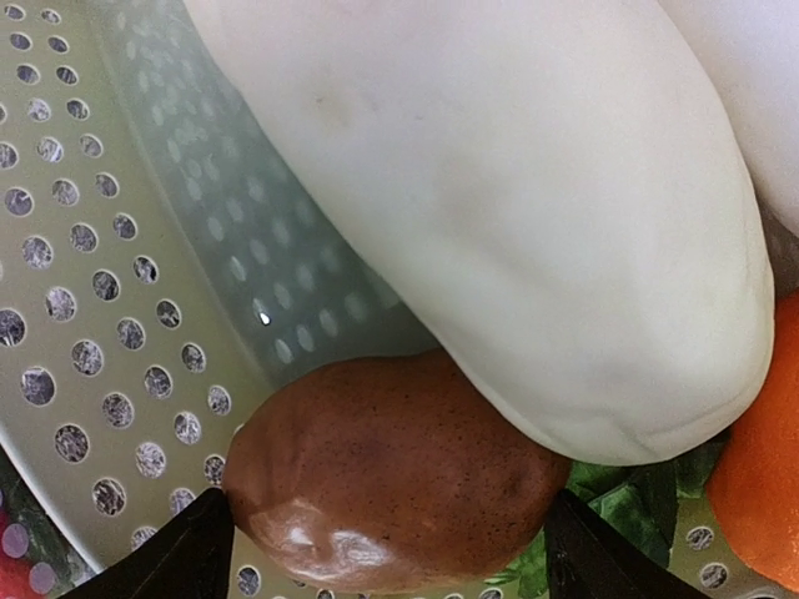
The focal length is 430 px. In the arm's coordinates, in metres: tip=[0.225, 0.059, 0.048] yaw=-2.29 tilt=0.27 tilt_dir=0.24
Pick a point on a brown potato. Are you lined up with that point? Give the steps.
Brown potato: at (393, 468)
Where the gripper would land: (389, 517)
Error right in the picture ~ 0.002 m
Error up in the picture ~ 0.022 m
Picture right, in the arm's axes = (cos(yaw), sin(yaw)) = (cos(-2.29), sin(-2.29)) = (-0.659, -0.752)
Picture up, in the arm's axes = (-sin(yaw), cos(yaw)) = (0.752, -0.659)
Move = error right * picture right + error up * picture up = 0.002 * (-0.659, -0.752) + 0.022 * (0.752, -0.659) = (0.015, -0.016) m
New position = tip + move = (0.225, 0.059) + (0.015, -0.016) = (0.240, 0.043) m
Length of the move = sqrt(0.015**2 + (-0.016)**2) = 0.022 m
Lined up (within 0.02 m)? 0.022 >= 0.02, so no
